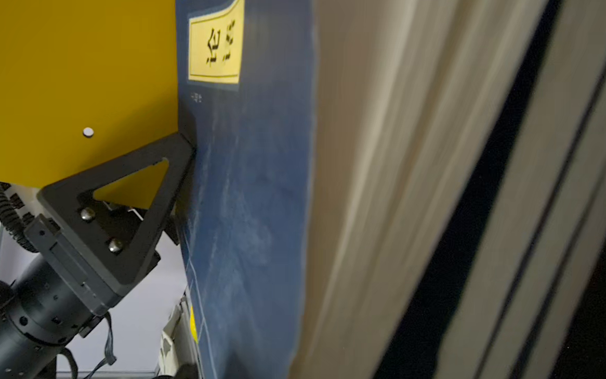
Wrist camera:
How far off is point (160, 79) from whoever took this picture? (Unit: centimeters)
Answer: 20.0
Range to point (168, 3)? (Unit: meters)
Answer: 0.192
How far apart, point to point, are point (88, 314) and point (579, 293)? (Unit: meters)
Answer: 0.245
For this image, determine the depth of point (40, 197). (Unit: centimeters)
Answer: 15.9
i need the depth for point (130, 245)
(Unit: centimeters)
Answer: 17.1
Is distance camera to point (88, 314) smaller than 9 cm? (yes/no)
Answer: no
